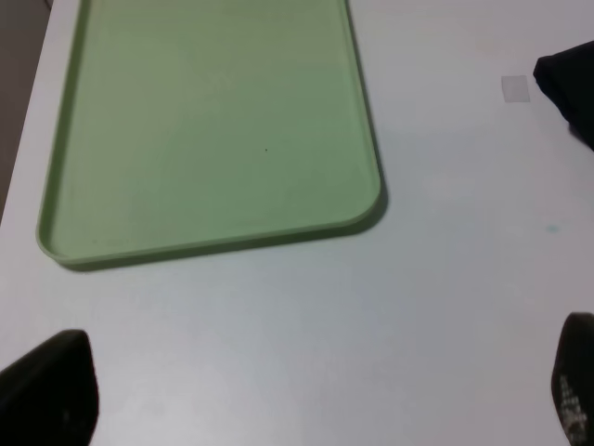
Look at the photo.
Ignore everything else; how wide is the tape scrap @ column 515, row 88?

about 2.0 centimeters

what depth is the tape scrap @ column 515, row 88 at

about 46.7 centimeters

